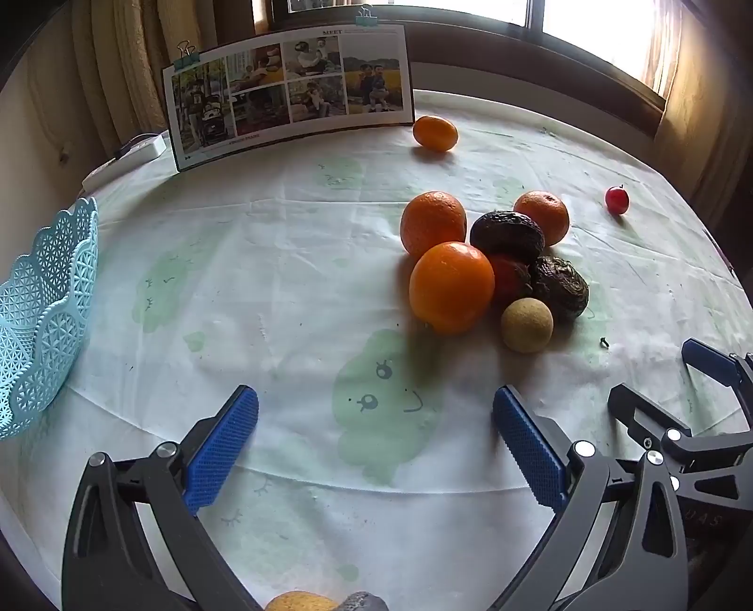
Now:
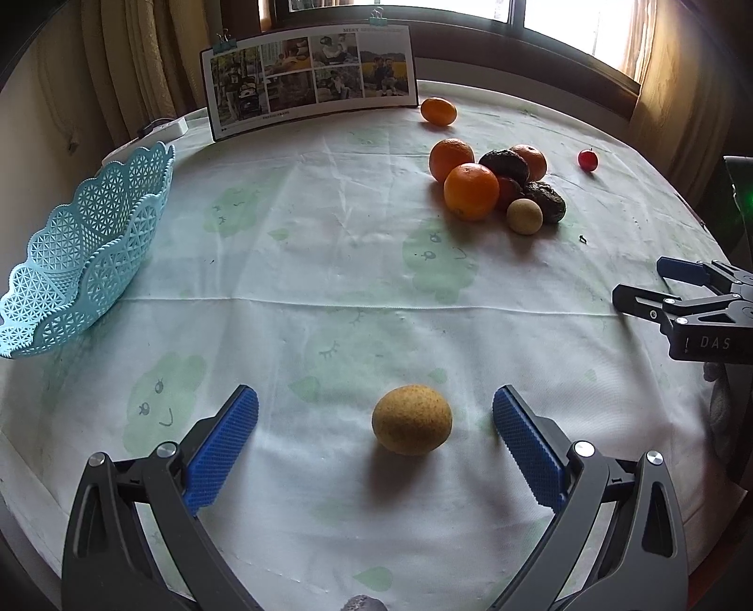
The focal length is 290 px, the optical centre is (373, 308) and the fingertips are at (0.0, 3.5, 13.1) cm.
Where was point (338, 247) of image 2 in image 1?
[255, 376]
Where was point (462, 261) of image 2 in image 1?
[414, 416]
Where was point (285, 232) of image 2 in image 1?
[201, 339]
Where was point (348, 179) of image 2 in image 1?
[293, 249]
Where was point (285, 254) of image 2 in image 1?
[197, 374]
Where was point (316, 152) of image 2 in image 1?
[269, 199]
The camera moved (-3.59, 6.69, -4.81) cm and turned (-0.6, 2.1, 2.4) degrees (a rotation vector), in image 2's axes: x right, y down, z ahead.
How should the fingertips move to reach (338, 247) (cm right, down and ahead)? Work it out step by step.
Same point in image 1: (255, 376)
Lens distortion: small
Corrected for the turn = (255, 376) rotated by (0.6, -2.1, -2.4) degrees = (246, 379)
Shift in y = 379 - 247 = 132 px
Pixels from centre = 379 - 308 = 71 px
Depth = (focal length * move down - pixels from centre * move ahead) / shift = (290 * 6.69 - 71 * (-4.81)) / 132 = (1940.1 - (-341.51)) / 132 = 2281.61 / 132 = 17.3 cm
Right of the camera = (x - centre x) * depth / focal length = (338 - 373) * 17.3 / 290 = -2.1 cm
Down from the camera = (y - centre y) * depth / focal length = (247 - 308) * 17.3 / 290 = -3.6 cm
Offset = (right, down, depth) - fingertips = (-2.1, -3.6, 17.3) - (0.0, 3.5, 13.1) = (-2.1, -7.1, 4.2) cm
Would closing now pinch that exact spot? no
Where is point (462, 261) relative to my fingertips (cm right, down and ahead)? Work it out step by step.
Same point in image 1: (414, 416)
Lens distortion: small
Corrected for the turn = (414, 416) rotated by (0.6, -2.1, -2.4) degrees = (407, 410)
Shift in y = 410 - 261 = 149 px
Pixels from centre = 410 - 308 = 102 px
Depth = (focal length * move down - pixels from centre * move ahead) / shift = (290 * 6.69 - 102 * (-4.81)) / 149 = (1940.1 - (-490.62)) / 149 = 2430.72 / 149 = 16.3 cm
Right of the camera ~ 5.2 cm
Down from the camera ~ -2.7 cm
Offset = (right, down, depth) - fingertips = (5.2, -2.7, 16.3) - (0.0, 3.5, 13.1) = (5.2, -6.2, 3.2) cm
Would closing now pinch that exact spot? no
